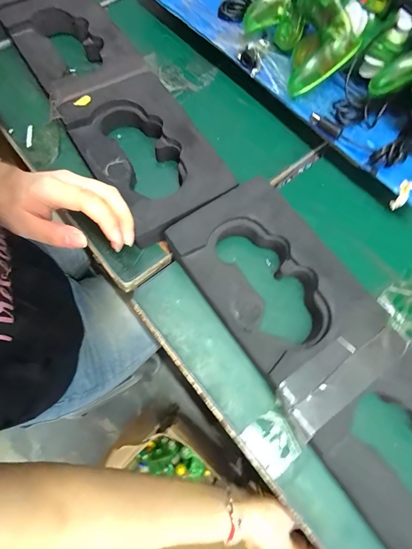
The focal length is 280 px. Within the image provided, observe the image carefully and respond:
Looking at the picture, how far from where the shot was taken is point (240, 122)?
400 mm

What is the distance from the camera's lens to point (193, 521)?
308mm

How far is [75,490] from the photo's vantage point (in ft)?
0.92

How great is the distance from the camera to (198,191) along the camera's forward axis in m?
0.30

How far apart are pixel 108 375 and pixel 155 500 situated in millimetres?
195

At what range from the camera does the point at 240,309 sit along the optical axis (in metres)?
0.26

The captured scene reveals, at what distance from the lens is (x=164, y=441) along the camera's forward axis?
2.661 feet

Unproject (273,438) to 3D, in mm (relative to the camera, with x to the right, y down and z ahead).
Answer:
(60, 147, 251)

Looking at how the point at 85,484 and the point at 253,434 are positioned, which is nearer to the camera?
the point at 253,434

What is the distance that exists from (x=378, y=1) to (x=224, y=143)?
9.40 inches

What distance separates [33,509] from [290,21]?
0.59 meters

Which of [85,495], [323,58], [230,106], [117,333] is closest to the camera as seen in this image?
[85,495]

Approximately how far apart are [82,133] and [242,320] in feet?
0.91

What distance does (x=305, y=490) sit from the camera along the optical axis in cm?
26.3

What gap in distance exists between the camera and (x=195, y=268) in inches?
10.74

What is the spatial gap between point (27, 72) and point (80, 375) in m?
0.43

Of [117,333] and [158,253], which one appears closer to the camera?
[158,253]

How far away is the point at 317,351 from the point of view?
24.9 centimetres

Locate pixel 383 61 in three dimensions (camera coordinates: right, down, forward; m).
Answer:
(0.203, -0.243, 0.320)

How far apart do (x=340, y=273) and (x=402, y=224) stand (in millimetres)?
135

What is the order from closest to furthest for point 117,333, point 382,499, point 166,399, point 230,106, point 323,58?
point 382,499
point 323,58
point 230,106
point 117,333
point 166,399

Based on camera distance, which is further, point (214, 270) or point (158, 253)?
point (158, 253)

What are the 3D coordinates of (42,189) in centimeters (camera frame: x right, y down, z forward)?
(-13.1, -6.8, 22.4)
